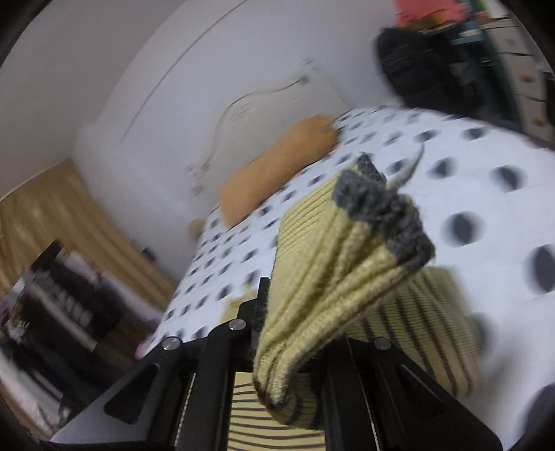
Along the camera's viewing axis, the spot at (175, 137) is 173 centimeters out.
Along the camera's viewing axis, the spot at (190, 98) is 153 centimeters out.
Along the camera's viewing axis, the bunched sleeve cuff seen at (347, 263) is 6 centimeters out.
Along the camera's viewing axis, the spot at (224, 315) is 53 centimeters out.
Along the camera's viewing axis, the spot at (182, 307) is 83 centimeters out.
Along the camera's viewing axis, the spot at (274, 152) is 114 centimeters out.
